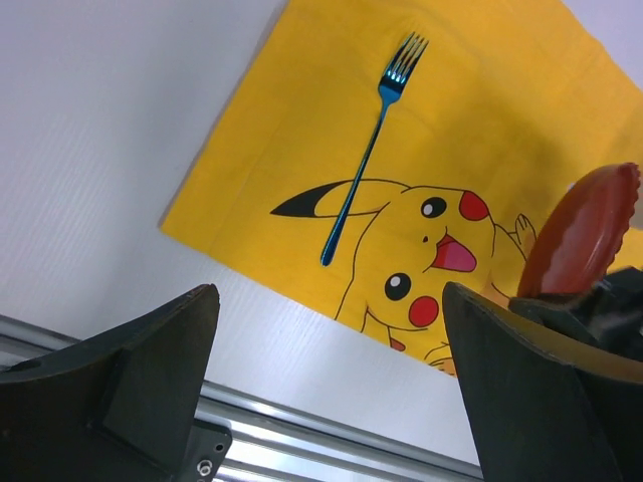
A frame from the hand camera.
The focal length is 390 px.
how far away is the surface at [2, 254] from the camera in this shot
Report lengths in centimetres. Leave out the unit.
28.4
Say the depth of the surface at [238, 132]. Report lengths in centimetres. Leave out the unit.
31.5
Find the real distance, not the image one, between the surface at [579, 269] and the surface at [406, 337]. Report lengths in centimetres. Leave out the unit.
18.6
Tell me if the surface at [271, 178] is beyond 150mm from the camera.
yep
